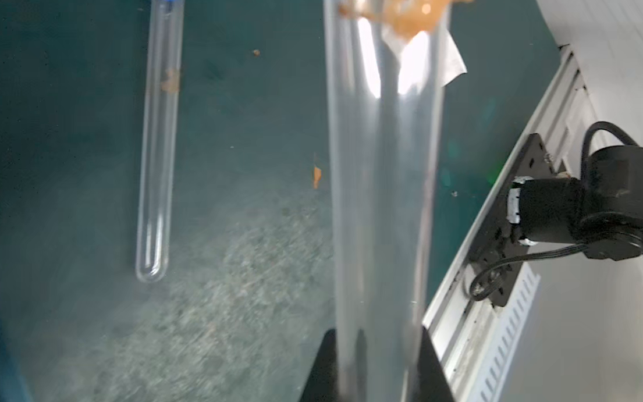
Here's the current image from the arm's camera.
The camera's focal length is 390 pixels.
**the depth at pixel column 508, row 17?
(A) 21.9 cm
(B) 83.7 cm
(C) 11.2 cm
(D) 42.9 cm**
(D) 42.9 cm

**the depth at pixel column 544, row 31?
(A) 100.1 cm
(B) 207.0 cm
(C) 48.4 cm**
(C) 48.4 cm

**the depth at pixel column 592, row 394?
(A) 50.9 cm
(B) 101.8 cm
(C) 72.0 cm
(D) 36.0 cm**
(A) 50.9 cm

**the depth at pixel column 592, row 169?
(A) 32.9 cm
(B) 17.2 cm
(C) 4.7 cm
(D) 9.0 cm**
(A) 32.9 cm

